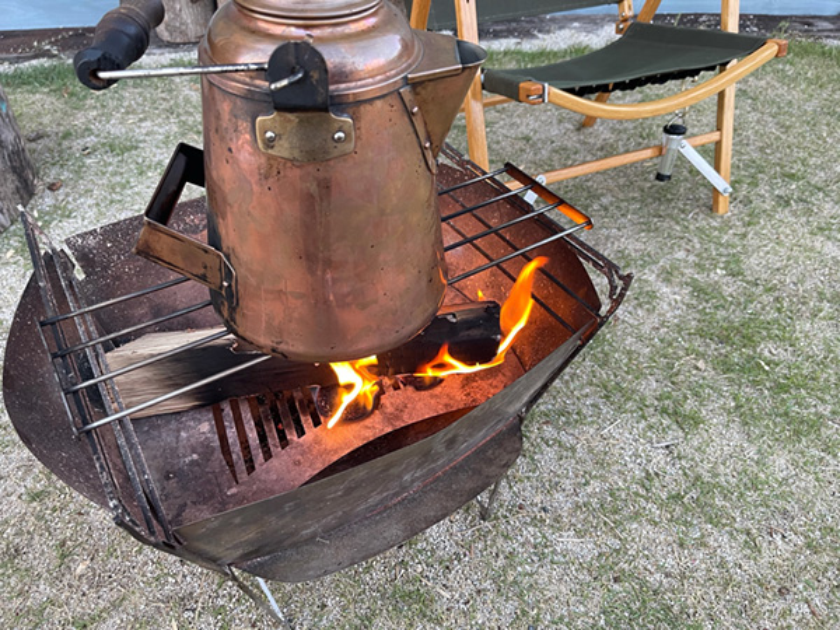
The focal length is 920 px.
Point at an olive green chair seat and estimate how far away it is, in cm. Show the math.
Position in the image: (632, 62)
Opposite edges: (483, 84), (763, 39)
Size in the image = √((763 − 483)² + (84 − 39)²) = 284 px
Real size ≈ 39.5 cm
Distance from the camera = focal length × real size / size in the image = 920 × 39.5 / 284 = 128.0 cm
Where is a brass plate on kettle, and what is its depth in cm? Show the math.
Position in the image: (305, 136)
Opposite edges: (256, 133), (354, 137)
Size in the image = √((354 − 256)² + (137 − 133)²) = 98 px
Real size ≈ 6.3 cm
Distance from the camera = focal length × real size / size in the image = 920 × 6.3 / 98 = 59.1 cm
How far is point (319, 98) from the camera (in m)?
0.555
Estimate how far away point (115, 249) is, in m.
0.932
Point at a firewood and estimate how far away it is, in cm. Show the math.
Position in the image: (280, 373)
Opposite edges: (115, 381), (499, 336)
Size in the image = √((499 − 115)² + (381 − 336)²) = 387 px
Real size ≈ 36.0 cm
Distance from the camera = focal length × real size / size in the image = 920 × 36.0 / 387 = 85.6 cm
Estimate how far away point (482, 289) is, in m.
1.007
